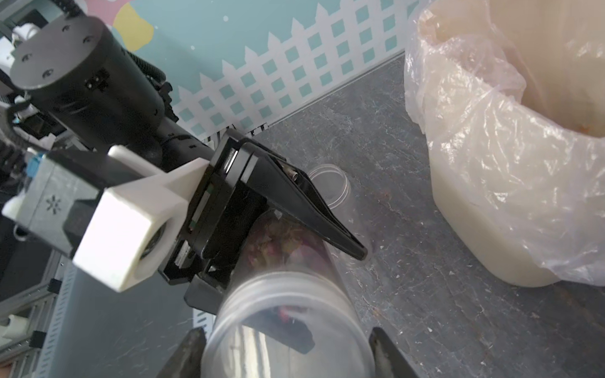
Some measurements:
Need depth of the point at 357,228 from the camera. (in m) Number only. 0.464
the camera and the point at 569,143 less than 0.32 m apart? yes
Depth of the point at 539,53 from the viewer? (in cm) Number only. 31.3
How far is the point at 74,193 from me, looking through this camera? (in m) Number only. 0.090
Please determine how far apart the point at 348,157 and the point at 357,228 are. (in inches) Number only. 5.8
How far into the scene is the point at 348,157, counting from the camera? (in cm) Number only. 55.2
